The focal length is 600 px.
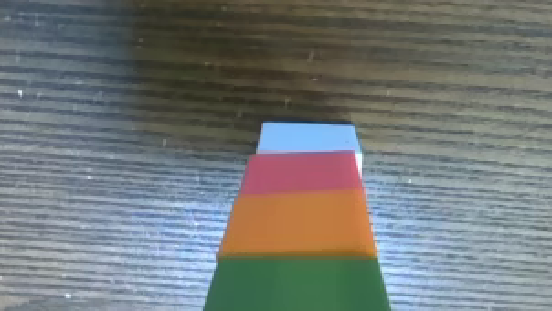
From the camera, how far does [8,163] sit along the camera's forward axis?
17.7 cm

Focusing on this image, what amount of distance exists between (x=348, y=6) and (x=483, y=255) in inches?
3.35

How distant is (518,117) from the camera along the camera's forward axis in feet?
0.547

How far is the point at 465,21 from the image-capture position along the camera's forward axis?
0.159m

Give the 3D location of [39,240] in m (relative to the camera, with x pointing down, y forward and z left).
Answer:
(0.026, 0.184, 0.073)

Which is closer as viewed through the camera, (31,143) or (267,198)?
(267,198)

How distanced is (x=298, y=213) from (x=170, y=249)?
87 mm

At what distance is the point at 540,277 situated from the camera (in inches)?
7.14

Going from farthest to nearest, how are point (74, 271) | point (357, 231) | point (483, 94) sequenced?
1. point (74, 271)
2. point (483, 94)
3. point (357, 231)

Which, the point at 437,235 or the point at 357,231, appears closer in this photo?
the point at 357,231

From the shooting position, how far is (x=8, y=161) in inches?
6.94

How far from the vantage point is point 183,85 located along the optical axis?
0.168 meters

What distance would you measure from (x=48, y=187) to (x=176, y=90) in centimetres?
4.9

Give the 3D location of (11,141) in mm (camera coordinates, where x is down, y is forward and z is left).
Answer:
(-4, 175, 76)

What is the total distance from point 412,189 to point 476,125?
0.084ft

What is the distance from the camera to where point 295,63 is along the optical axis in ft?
0.540

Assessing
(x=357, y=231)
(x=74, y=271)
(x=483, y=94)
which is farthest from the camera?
(x=74, y=271)

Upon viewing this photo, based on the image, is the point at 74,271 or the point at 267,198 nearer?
the point at 267,198

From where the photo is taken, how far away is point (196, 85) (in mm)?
167

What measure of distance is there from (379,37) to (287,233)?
0.081 metres

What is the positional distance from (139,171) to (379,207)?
7.1 cm

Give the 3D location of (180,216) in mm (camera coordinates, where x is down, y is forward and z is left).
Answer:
(19, 180, 29)

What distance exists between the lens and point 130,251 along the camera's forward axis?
0.184 meters
